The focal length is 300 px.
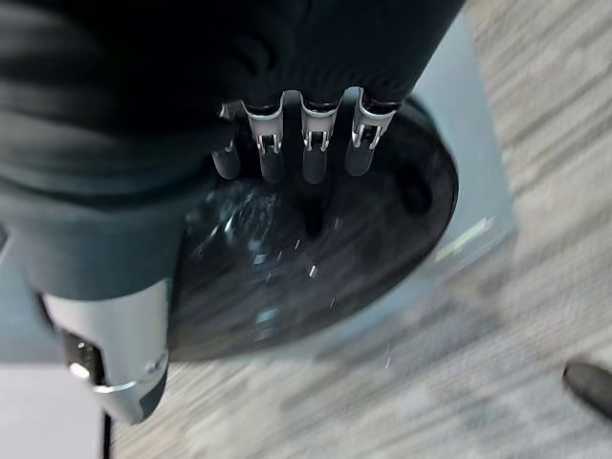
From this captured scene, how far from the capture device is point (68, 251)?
6.5 centimetres

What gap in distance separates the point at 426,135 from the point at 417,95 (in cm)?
4.7

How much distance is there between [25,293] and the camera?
0.912ft

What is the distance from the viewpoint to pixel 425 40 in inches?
2.62

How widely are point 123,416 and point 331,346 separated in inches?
23.16

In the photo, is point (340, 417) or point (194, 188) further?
point (340, 417)

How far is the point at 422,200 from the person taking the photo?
0.281m

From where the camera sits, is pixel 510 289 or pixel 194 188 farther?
pixel 510 289

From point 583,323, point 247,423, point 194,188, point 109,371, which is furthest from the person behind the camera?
point 247,423

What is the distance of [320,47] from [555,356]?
68.1cm

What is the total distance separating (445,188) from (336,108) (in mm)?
191

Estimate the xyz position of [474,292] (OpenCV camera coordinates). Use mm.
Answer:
(376, 98, 619)

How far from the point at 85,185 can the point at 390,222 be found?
28.6 centimetres

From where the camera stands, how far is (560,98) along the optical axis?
0.605m

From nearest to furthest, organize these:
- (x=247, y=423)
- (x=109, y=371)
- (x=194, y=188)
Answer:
1. (x=194, y=188)
2. (x=109, y=371)
3. (x=247, y=423)

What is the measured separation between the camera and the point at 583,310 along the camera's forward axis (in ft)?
1.667

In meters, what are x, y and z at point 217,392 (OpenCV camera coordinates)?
(-0.255, 0.515, 1.049)

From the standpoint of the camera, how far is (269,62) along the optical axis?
0.060 m

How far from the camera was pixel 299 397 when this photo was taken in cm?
83.0

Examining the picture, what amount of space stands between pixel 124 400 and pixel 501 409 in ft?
2.166

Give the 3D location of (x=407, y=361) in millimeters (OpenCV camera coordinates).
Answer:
(258, 261, 669)

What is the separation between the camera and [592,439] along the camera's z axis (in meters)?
0.459
